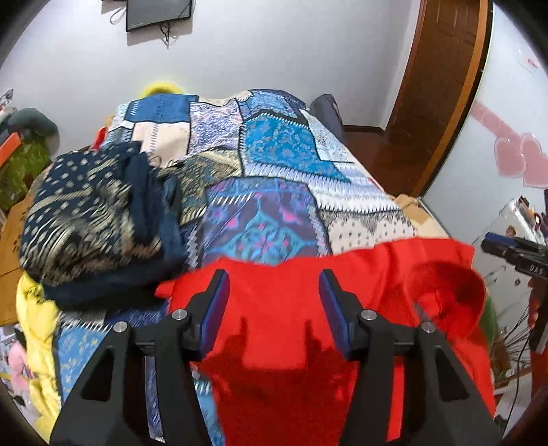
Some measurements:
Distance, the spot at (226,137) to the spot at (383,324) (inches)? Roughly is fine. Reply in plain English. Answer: Measured point to point, the spot at (226,137) and the spot at (383,324) are 20 inches apart.
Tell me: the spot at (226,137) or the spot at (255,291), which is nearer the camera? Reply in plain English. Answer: Of the spot at (226,137) and the spot at (255,291), the lower depth value goes to the spot at (255,291).
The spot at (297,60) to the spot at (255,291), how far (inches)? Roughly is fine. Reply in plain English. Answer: The segment joining the spot at (297,60) and the spot at (255,291) has a length of 59 inches.
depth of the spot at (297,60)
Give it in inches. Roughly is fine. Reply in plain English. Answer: Relative to the camera, the spot at (297,60) sits at a depth of 45 inches.
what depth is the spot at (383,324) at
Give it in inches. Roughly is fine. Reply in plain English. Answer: The range from the camera to the spot at (383,324) is 3 inches.
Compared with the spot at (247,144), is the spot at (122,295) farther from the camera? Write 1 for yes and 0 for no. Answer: 0
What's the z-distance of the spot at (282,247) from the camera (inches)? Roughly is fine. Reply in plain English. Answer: The distance between the lens and the spot at (282,247) is 11 inches.
